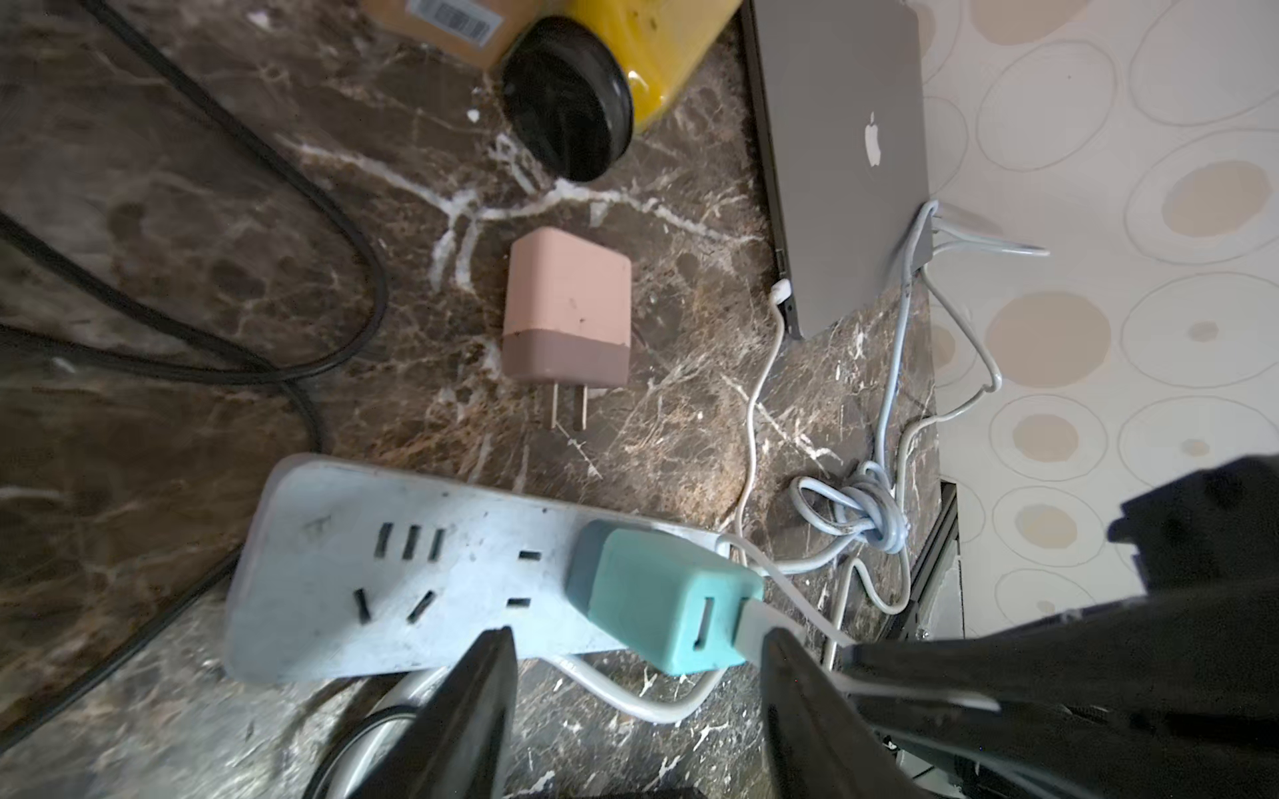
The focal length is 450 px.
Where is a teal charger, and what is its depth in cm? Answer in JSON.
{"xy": [659, 592], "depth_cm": 11.6}
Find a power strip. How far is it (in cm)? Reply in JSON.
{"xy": [388, 561], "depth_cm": 10.7}
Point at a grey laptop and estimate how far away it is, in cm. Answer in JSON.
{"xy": [833, 54], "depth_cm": 30.5}
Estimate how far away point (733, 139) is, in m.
0.250
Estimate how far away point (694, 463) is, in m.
0.232
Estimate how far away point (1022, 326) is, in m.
0.520
